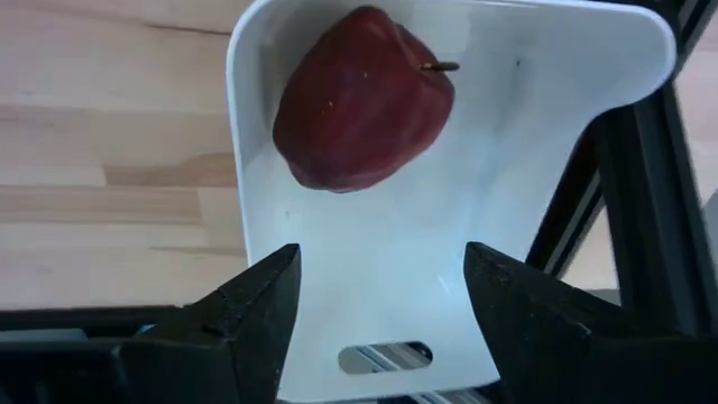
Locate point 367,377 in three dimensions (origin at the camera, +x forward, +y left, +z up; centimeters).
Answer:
(22.8, -0.6, -10.8)

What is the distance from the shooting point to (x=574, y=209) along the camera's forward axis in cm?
22.8

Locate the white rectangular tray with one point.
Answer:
[493,168]

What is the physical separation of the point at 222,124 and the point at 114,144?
0.192 ft

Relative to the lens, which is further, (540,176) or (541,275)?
(540,176)

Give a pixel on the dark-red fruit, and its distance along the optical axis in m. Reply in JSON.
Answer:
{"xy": [361, 100], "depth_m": 0.134}

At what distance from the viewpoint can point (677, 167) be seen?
0.129 m

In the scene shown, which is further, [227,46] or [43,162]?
[43,162]

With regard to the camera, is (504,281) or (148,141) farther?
(148,141)

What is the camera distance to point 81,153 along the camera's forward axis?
0.641 feet

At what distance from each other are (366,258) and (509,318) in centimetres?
17.9

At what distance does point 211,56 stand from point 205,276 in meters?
0.152

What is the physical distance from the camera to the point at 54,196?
209 millimetres

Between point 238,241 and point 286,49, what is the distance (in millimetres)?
130

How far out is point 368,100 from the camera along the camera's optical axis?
0.134 m

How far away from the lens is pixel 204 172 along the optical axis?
0.211 meters

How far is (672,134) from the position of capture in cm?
13.1

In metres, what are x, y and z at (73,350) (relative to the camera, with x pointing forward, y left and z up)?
(0.034, 0.027, -0.014)

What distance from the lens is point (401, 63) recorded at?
13.2 cm
